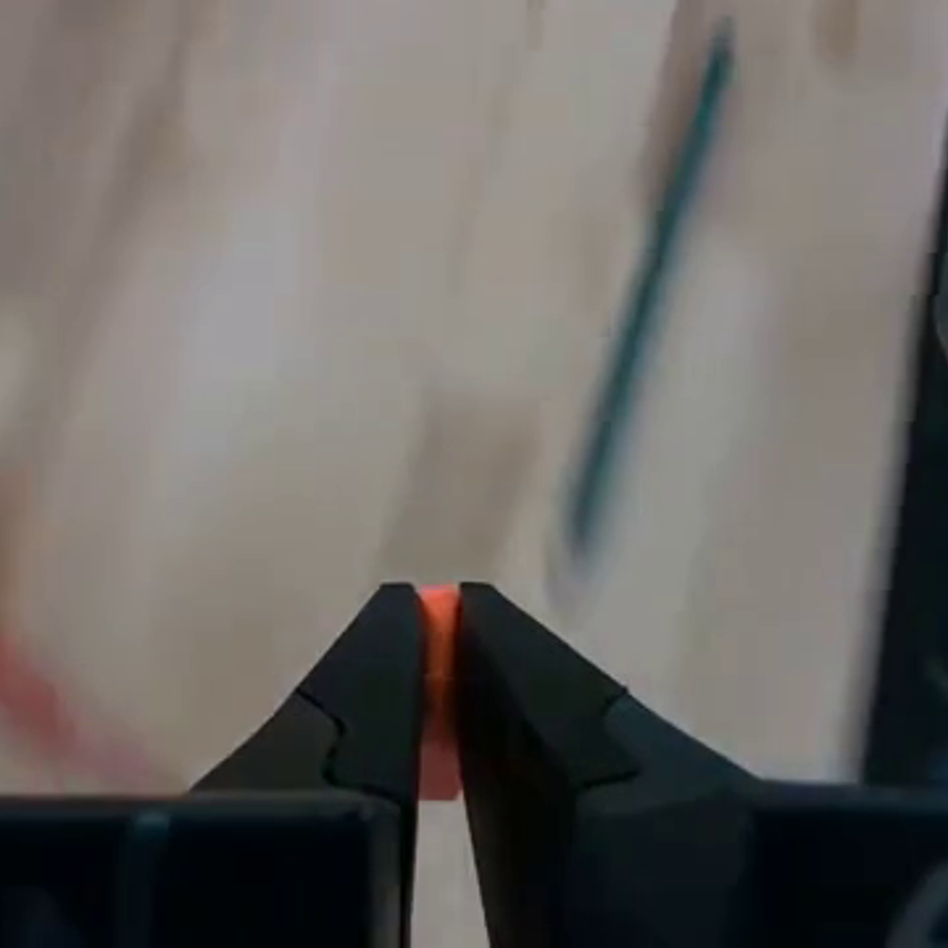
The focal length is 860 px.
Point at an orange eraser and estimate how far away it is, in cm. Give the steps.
Position in the image: (443, 780)
Edges: (439, 588), (439, 799)
Apparent size = 799 - 588 = 211 px
Actual size ≈ 2.3 cm
Distance from the camera = focal length × actual size / apparent size = 860 × 2.3 / 211 = 9.4 cm
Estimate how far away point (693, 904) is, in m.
0.043
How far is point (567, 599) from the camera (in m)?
0.217
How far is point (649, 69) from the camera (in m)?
0.249
